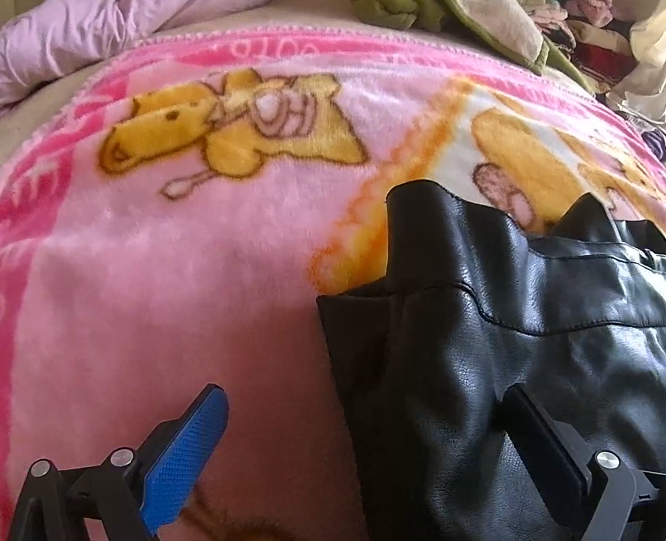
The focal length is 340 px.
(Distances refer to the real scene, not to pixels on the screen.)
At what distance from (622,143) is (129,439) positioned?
785 mm

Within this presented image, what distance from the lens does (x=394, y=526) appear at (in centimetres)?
7.1

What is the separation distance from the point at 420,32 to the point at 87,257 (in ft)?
2.432

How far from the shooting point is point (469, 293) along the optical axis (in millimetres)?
100

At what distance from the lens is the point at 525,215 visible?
21.4cm

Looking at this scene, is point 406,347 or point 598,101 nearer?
point 406,347

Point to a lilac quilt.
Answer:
(107, 21)

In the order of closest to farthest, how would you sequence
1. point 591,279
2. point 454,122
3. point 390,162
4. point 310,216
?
point 591,279
point 310,216
point 390,162
point 454,122

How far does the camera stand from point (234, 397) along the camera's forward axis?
4.72 inches

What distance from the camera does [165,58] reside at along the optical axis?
11.90 inches

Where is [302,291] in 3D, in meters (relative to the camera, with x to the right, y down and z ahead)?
(-0.014, 0.009, 0.152)

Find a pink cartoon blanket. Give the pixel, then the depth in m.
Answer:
[155, 254], 0.154 m

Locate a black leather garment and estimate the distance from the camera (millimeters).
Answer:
[569,342], 108 millimeters

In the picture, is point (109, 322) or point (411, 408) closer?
point (411, 408)

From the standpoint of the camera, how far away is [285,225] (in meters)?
0.175

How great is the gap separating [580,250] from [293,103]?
231 millimetres

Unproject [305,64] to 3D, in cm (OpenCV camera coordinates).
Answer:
(-3.4, -22.2, 31.2)

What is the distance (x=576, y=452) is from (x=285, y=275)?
0.135 meters

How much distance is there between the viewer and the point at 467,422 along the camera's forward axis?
0.081 m

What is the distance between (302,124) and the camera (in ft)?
0.782
